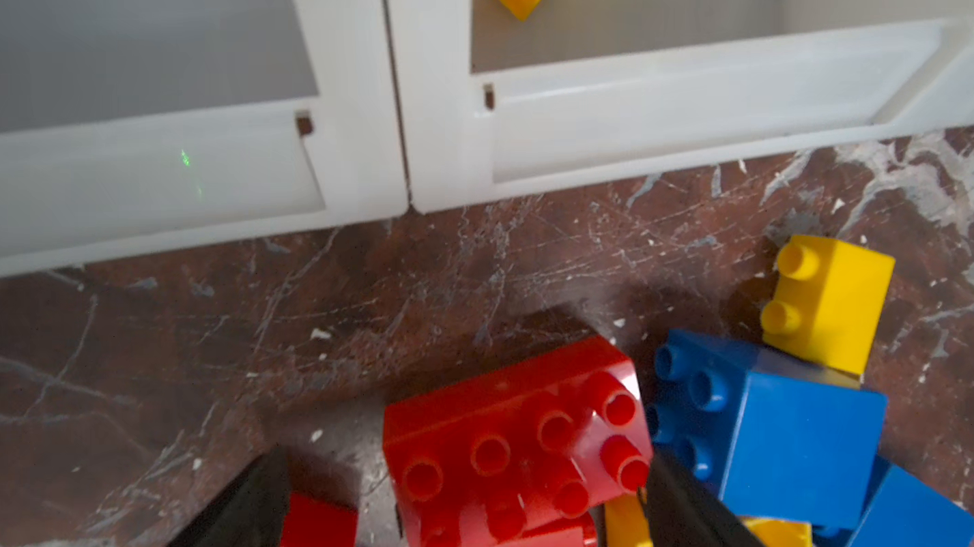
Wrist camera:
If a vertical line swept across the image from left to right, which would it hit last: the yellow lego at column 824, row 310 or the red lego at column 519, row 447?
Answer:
the yellow lego
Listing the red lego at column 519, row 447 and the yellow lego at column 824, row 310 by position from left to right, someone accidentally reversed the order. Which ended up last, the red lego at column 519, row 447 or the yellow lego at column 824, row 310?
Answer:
the red lego
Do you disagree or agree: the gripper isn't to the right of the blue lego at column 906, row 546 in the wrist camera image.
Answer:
agree
